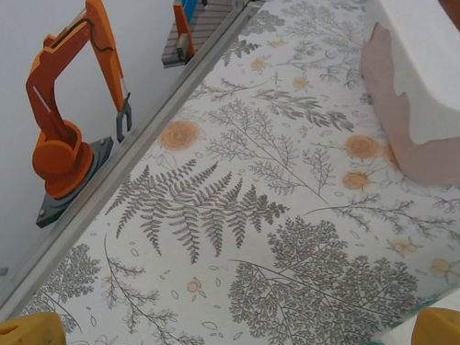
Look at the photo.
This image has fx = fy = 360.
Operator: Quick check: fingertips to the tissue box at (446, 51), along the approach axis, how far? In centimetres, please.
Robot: roughly 21.9 centimetres
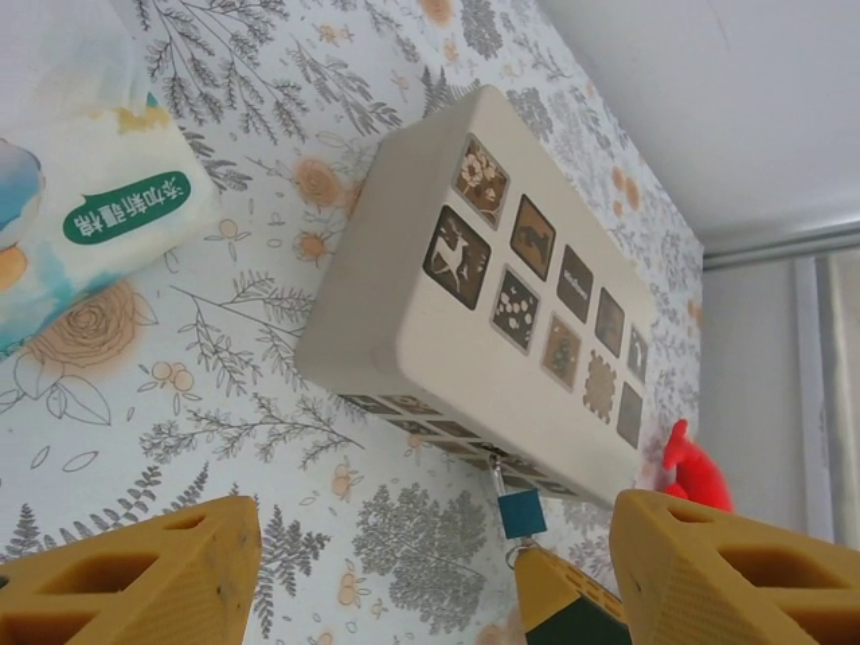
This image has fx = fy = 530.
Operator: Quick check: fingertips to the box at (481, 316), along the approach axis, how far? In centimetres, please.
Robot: roughly 16.7 centimetres
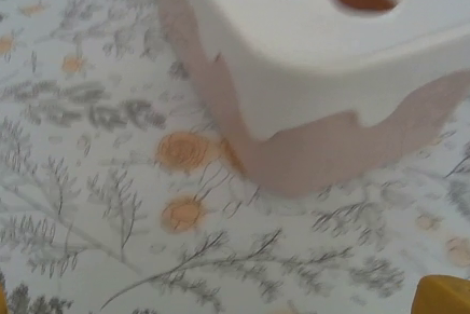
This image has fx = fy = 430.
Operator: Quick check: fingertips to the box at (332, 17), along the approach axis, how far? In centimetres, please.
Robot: roughly 10.3 centimetres
